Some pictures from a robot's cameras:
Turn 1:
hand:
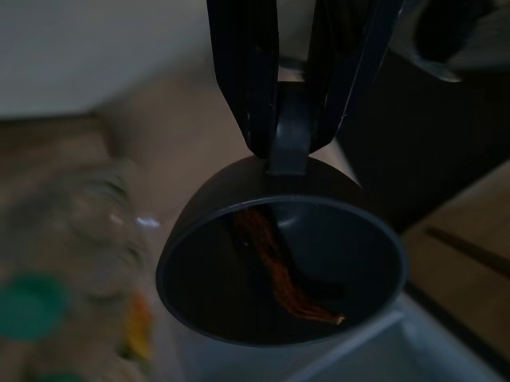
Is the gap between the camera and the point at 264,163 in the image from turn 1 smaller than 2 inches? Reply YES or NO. NO
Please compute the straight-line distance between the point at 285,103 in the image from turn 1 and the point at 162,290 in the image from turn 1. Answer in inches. Roughly 3.5 inches
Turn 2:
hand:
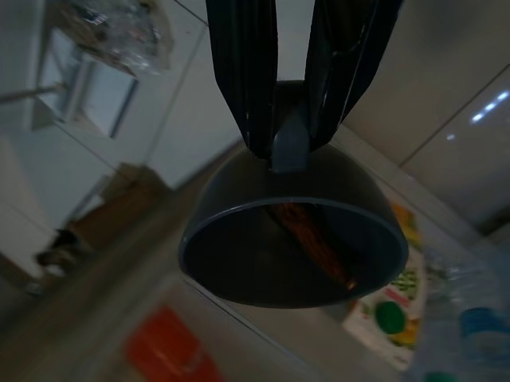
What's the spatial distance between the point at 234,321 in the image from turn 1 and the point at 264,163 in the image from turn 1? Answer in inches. Roughly 3.5 inches
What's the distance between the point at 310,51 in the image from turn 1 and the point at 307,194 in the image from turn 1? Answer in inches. Roughly 1.4 inches
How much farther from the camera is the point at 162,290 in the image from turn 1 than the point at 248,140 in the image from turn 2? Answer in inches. 1.8 inches
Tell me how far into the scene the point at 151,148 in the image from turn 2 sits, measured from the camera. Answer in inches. Roughly 33.7 inches
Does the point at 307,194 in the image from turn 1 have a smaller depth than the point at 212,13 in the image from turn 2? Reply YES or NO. NO
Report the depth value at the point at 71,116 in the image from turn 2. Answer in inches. Roughly 32.2 inches
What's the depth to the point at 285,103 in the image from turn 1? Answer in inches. Roughly 3.0 inches
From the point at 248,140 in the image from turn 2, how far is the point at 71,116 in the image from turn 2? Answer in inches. Roughly 35.0 inches
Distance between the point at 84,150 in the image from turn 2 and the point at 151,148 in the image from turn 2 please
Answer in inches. Roughly 7.6 inches
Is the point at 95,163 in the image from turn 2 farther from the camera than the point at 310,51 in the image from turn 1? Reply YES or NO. YES
